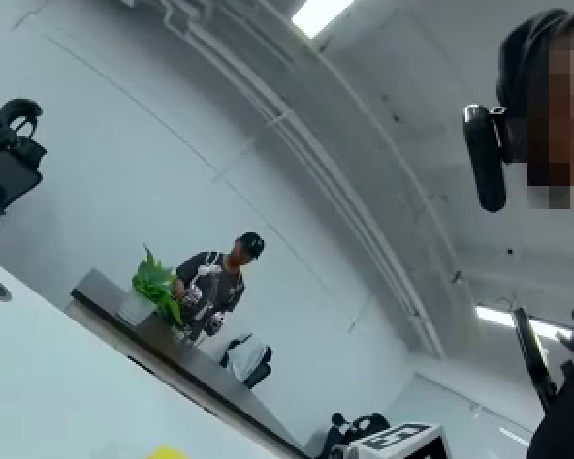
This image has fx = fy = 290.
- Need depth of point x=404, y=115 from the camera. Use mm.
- Around 3245 millimeters.
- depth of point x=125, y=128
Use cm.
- Depth: 251.6 centimeters.
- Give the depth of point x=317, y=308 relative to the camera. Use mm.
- Approximately 3446 millimeters.
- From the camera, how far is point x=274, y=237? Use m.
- 3.215 meters.
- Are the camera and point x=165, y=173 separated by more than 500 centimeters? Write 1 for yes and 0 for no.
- 0
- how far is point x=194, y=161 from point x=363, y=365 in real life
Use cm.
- roughly 325.9 centimeters
